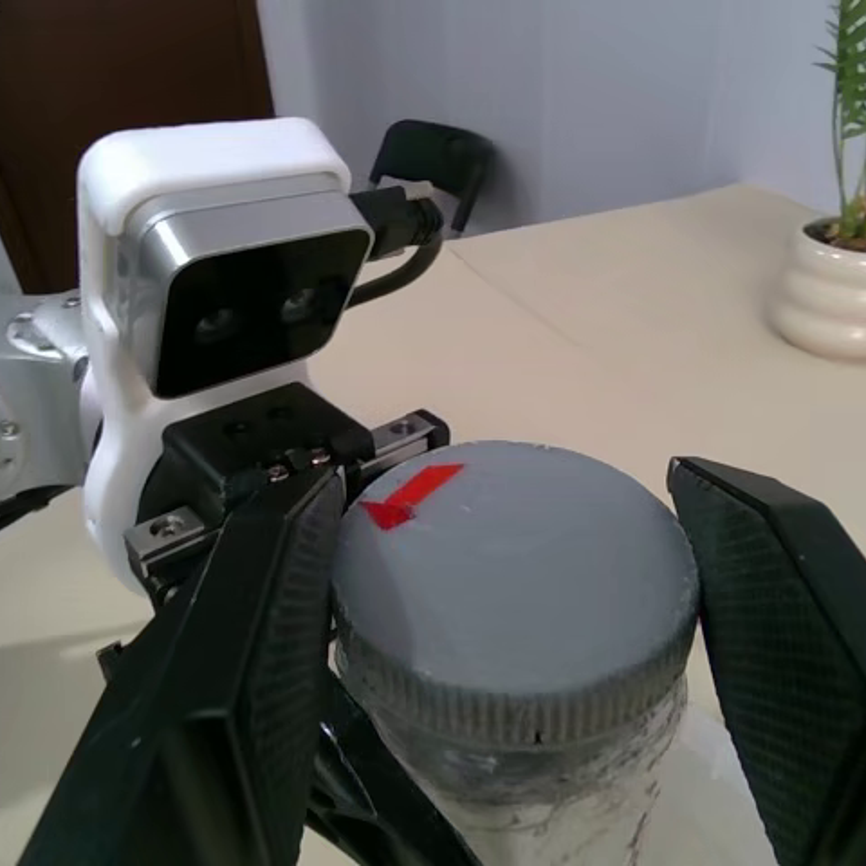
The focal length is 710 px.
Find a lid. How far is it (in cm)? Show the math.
Position in the image: (507, 587)
Edge pixels: (336, 594), (697, 594)
Span in pixels = 697 - 336 = 361 px
Real span ≈ 4.4 cm
Depth = focal length * real span / span in pixels = 710 * 4.4 / 361 = 8.7 cm
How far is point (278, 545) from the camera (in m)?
0.074
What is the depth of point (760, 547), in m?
0.077
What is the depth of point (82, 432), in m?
0.204
